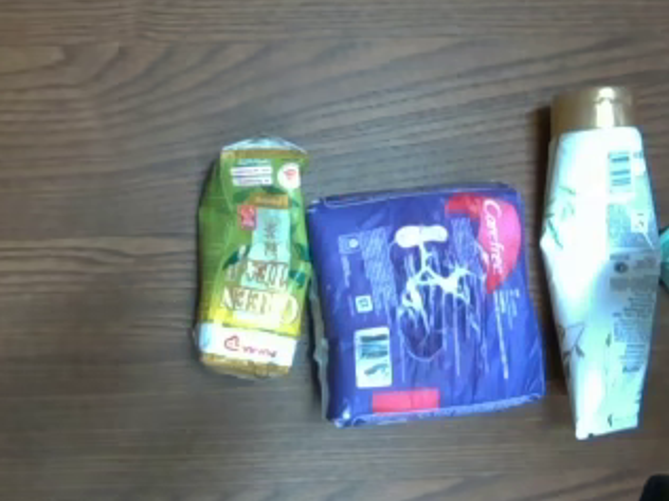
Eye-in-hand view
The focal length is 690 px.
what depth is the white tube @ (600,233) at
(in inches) 16 in
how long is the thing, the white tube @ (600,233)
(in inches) 8 in
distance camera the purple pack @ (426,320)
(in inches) 15 in
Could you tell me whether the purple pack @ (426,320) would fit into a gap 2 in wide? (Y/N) N
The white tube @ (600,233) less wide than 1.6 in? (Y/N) N
